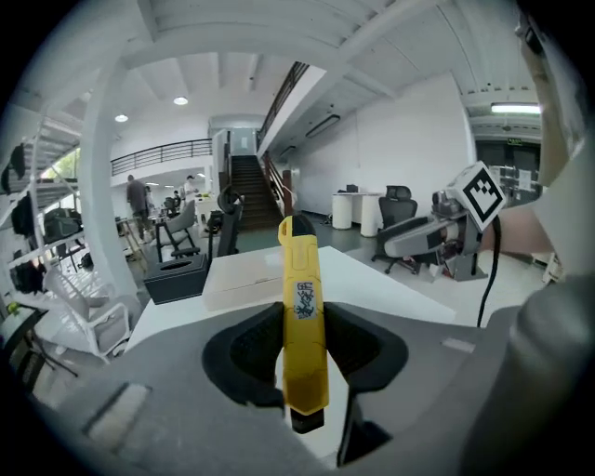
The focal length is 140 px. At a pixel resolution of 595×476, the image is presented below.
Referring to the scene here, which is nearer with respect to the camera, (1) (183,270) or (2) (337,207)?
(1) (183,270)

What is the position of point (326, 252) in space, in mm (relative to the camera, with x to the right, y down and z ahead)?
(130, 90, 661)

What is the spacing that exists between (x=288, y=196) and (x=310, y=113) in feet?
6.407

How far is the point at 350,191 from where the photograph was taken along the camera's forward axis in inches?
97.52

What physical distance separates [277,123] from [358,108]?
1.901 metres

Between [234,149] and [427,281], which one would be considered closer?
[427,281]

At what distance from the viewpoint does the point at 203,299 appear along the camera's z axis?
0.298 metres

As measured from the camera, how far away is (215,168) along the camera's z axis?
231.8 cm

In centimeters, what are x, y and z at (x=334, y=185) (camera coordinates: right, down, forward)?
(89.5, -125.5, 347.5)

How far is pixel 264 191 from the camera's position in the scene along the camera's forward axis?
4196 mm

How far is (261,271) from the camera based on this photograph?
408mm

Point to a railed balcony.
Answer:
(159, 153)

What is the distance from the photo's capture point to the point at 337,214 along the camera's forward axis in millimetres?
2783

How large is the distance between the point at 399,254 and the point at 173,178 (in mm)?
7121

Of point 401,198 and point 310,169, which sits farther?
point 310,169

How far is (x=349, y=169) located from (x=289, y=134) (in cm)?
215.4

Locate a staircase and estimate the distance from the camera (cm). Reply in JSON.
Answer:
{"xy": [244, 190], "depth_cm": 411.5}

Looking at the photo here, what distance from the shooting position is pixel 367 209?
216.1 centimetres

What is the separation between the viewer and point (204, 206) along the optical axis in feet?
8.446
